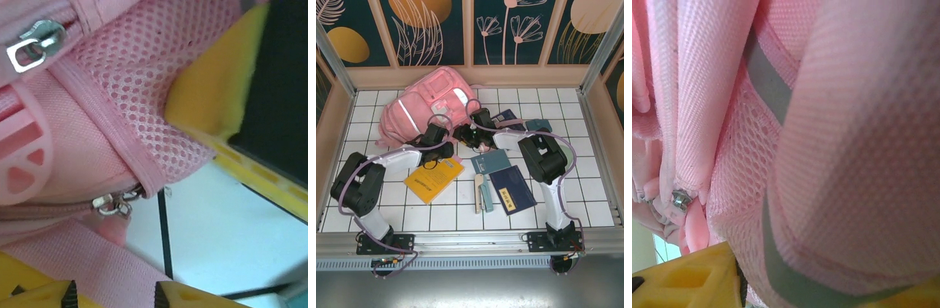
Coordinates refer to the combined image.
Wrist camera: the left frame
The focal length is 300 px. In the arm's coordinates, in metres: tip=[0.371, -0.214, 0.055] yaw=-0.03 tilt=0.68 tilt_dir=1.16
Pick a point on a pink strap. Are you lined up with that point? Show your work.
Pink strap: pixel (97, 271)
Where the gripper would land if lowered vertically: (89, 278)
Gap right in the picture ≈ 0.004 m
Gap up in the picture ≈ 0.003 m
Picture right, in the arm's axes = (cos(yaw), sin(yaw)) = (cos(-0.03), sin(-0.03)) = (1.000, -0.030)
Picture up, in the arm's axes = (-sin(yaw), cos(yaw)) = (0.030, 1.000)
Move = gap right × picture right + gap up × picture up = 0.004 × (1.000, -0.030) + 0.003 × (0.030, 1.000) = (0.004, 0.003) m
Goal = tip + move = (0.371, -0.214) + (0.004, 0.003) = (0.375, -0.211) m
Length of the move = √(0.004² + 0.003²) = 0.005 m
Lined up (within 0.02 m)? 0.005 < 0.02, so yes
